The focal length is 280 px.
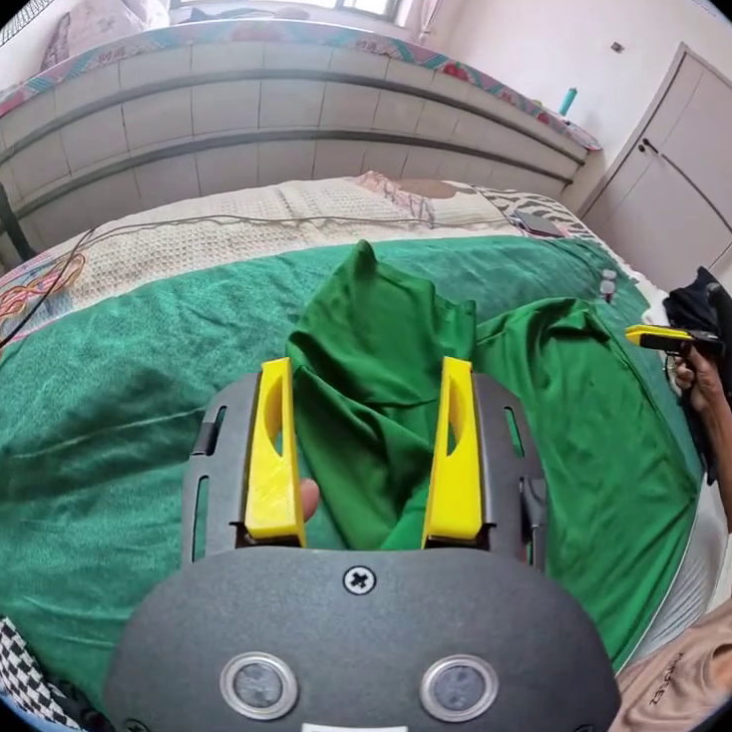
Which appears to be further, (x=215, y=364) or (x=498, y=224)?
(x=498, y=224)

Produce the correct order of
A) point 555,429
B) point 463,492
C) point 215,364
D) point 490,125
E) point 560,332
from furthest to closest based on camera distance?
1. point 490,125
2. point 560,332
3. point 555,429
4. point 215,364
5. point 463,492

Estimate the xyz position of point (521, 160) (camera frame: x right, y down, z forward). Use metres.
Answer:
(1.070, -1.421, 1.445)

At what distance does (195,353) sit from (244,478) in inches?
9.29

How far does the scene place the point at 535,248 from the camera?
21.02 inches

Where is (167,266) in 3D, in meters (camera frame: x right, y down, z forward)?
(-0.282, -0.140, 0.324)

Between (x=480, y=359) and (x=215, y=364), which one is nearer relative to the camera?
(x=215, y=364)

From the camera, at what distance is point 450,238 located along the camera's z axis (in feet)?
1.532

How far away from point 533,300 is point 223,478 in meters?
0.528

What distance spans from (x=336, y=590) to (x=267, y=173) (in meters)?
1.309

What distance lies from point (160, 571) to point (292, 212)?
0.514 meters

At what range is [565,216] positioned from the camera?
813 mm

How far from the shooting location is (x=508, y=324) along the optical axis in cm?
38.7

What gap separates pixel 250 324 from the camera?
287 mm

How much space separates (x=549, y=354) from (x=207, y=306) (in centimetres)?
48.4

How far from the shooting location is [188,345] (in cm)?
25.6

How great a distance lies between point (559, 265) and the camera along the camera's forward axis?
0.533 metres

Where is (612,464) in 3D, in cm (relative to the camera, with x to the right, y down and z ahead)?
(38.6, 15.4, 31.9)

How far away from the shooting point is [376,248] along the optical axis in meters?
0.391

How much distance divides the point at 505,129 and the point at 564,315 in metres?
1.541

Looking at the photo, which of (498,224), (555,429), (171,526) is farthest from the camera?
(498,224)

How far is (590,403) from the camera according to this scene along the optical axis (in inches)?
14.33

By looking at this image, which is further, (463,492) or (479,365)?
(479,365)
